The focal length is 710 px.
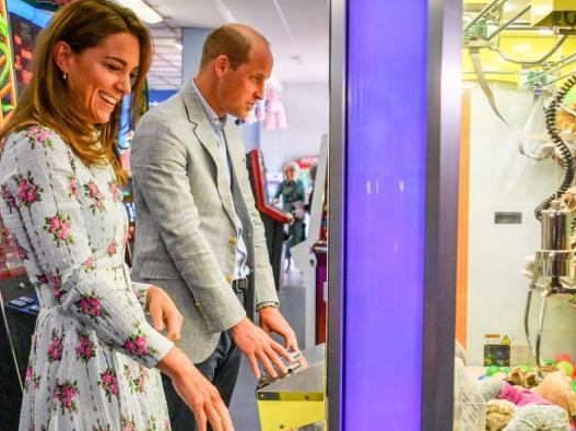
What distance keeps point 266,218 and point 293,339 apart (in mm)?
3938

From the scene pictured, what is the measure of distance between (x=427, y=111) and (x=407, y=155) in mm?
73

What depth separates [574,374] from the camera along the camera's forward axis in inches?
113

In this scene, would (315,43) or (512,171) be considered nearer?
(512,171)

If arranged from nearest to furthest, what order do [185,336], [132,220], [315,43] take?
[185,336]
[132,220]
[315,43]

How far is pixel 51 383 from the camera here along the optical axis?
4.57 feet

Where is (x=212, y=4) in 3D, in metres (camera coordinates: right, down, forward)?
(-0.79, -2.25, 7.93)

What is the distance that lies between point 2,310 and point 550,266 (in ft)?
5.26

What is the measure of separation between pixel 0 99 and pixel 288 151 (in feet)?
38.5

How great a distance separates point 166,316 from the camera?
62.6 inches

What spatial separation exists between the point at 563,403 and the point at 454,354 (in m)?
1.60

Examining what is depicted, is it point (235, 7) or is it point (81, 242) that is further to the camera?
point (235, 7)

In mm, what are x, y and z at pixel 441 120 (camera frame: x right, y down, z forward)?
(225, -140, 1043)

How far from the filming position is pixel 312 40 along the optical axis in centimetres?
982

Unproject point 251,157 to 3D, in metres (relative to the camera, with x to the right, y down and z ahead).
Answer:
(-0.26, -0.42, 5.37)

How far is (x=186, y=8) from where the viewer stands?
811 centimetres

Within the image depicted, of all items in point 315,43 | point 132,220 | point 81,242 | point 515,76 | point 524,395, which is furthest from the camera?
point 315,43

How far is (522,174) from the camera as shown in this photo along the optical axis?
316cm

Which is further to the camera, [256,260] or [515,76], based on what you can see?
[515,76]

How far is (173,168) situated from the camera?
1.91 metres

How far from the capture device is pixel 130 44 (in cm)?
152

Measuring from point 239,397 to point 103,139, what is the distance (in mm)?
3325

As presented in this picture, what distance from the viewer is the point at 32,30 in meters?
2.62
